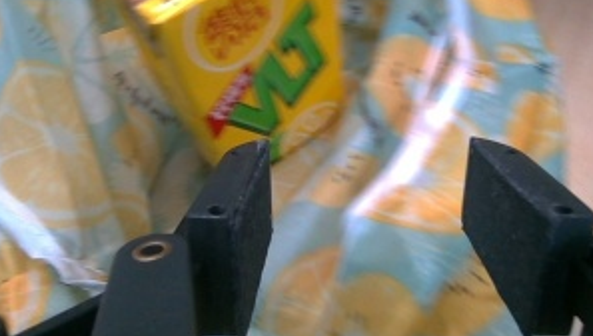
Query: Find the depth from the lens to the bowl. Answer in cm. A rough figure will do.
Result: I can't answer that: there isn't a bowl in the photo.
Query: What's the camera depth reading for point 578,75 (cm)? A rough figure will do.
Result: Point 578,75 sits about 22 cm away.
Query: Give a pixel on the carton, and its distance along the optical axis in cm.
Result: 232,29, 13 cm
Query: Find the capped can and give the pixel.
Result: I don't see the capped can anywhere in the frame.
